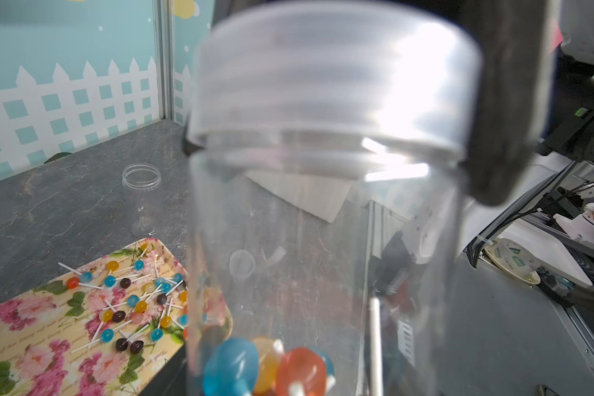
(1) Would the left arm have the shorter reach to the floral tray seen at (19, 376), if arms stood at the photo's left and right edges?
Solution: yes
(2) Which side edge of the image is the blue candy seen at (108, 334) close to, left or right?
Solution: left
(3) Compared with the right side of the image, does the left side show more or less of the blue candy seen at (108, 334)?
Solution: more
